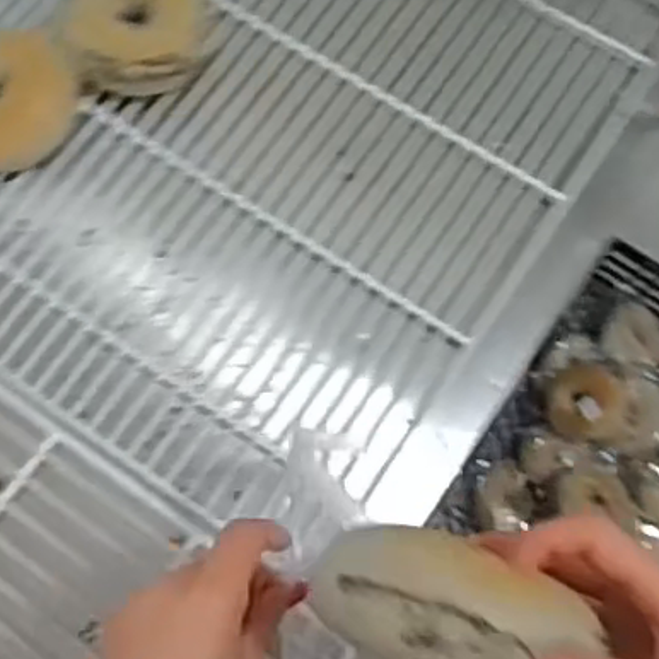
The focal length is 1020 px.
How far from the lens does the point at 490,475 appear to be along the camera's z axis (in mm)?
1392

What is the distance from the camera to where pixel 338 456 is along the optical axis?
2.267 feet

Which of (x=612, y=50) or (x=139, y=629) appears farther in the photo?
(x=612, y=50)

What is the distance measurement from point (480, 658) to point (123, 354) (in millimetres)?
430

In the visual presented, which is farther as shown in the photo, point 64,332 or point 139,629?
point 64,332

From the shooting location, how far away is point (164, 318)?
71.8 centimetres

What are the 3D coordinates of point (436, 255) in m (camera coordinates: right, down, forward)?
(0.077, -0.054, 0.733)

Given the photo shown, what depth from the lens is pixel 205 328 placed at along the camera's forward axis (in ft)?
2.36

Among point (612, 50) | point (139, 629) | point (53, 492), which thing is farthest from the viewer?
point (612, 50)

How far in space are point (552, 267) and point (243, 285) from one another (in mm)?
221

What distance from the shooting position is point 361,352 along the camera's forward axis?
0.71 meters

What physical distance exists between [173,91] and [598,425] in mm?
835

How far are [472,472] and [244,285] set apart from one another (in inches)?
30.27

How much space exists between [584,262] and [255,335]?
9.54 inches

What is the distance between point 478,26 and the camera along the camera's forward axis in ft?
2.57

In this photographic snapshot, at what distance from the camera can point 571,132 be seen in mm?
756

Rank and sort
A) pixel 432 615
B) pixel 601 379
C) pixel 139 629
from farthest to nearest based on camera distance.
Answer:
pixel 601 379
pixel 139 629
pixel 432 615

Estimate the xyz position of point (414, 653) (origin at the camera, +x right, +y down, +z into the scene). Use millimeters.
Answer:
(27, 102, 331)

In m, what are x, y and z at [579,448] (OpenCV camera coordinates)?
(0.335, 0.158, 1.381)

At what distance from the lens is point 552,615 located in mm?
353

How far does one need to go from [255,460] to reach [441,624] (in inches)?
14.55

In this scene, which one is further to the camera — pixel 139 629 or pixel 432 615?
pixel 139 629

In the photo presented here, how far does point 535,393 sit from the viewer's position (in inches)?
56.74
